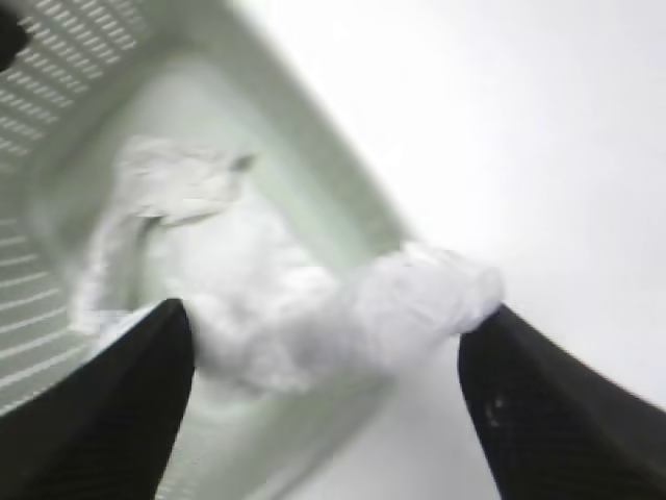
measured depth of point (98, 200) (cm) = 31.2
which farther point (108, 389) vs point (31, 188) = point (31, 188)
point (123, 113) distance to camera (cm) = 31.4
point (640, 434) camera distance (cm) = 6.7
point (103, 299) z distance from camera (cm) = 29.2
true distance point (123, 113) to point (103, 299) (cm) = 11.3
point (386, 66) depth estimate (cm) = 30.4
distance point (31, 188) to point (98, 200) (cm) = 3.8
